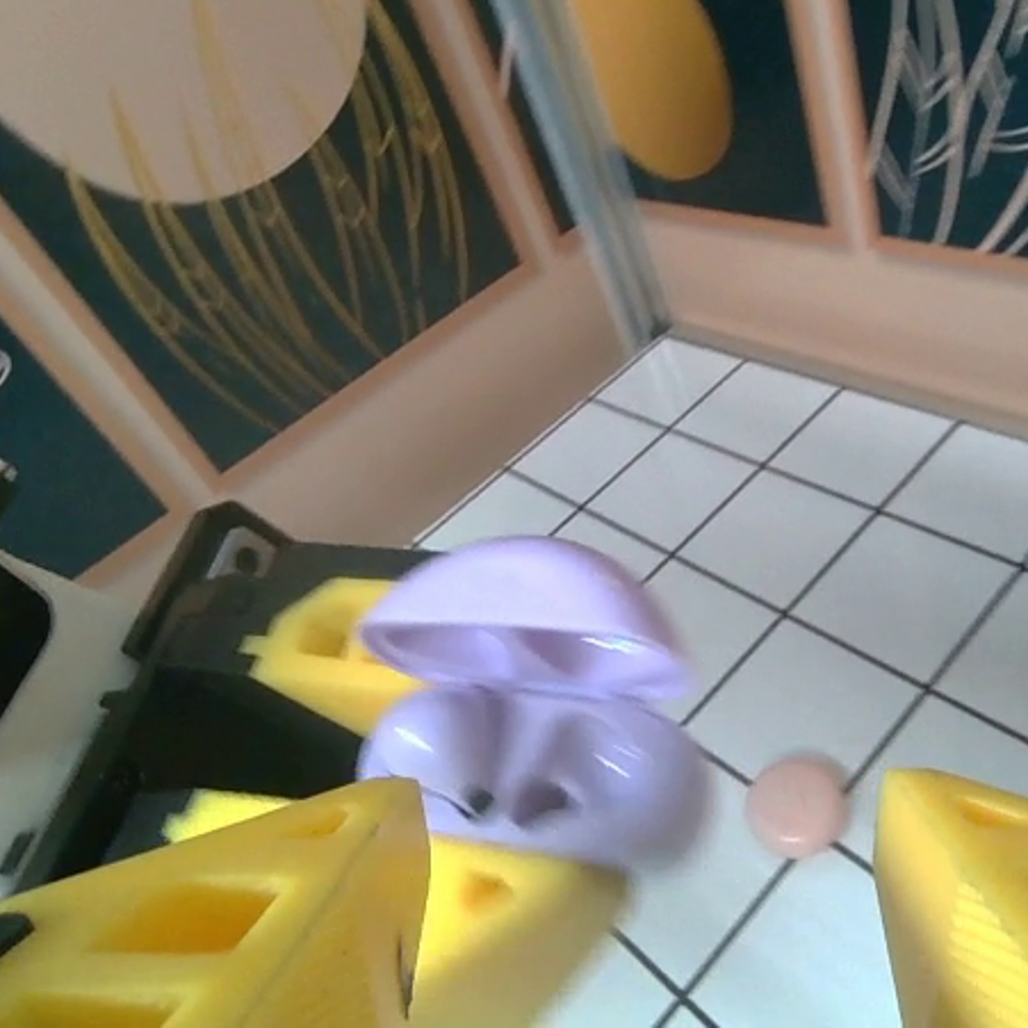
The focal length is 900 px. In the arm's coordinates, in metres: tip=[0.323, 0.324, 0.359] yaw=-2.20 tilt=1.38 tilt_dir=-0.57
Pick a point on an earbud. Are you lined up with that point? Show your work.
Earbud: pixel (441, 737)
Where the gripper would land if it went straight down: below the picture
Error right in the picture ~ -0.030 m
Error up in the picture ~ 0.021 m
Picture right, in the arm's axes = (cos(yaw), sin(yaw)) = (cos(-2.20), sin(-2.20)) = (-0.589, -0.808)
Picture up, in the arm's axes = (-sin(yaw), cos(yaw)) = (0.808, -0.589)
Move = error right * picture right + error up * picture up = -0.030 * (-0.589, -0.808) + 0.021 * (0.808, -0.589) = (0.035, 0.012) m
New position = tip + move = (0.323, 0.324) + (0.035, 0.012) = (0.358, 0.336) m
Distance to move = sqrt(0.035**2 + 0.012**2) = 0.037 m
Lined up (within 0.02 m)? 0.037 >= 0.02, so no
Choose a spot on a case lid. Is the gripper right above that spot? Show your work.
Case lid: pixel (543, 616)
Where the gripper would land if it went straight down: below the picture
Error right in the picture ~ -0.011 m
Error up in the picture ~ 0.028 m
Picture right, in the arm's axes = (cos(yaw), sin(yaw)) = (cos(-2.20), sin(-2.20)) = (-0.589, -0.808)
Picture up, in the arm's axes = (-sin(yaw), cos(yaw)) = (0.808, -0.589)
Move = error right * picture right + error up * picture up = -0.011 * (-0.589, -0.808) + 0.028 * (0.808, -0.589) = (0.029, -0.008) m
New position = tip + move = (0.323, 0.324) + (0.029, -0.008) = (0.352, 0.316) m
Distance to move = sqrt(0.029**2 + (-0.008)**2) = 0.030 m
Lined up (within 0.02 m)? 0.030 >= 0.02, so no
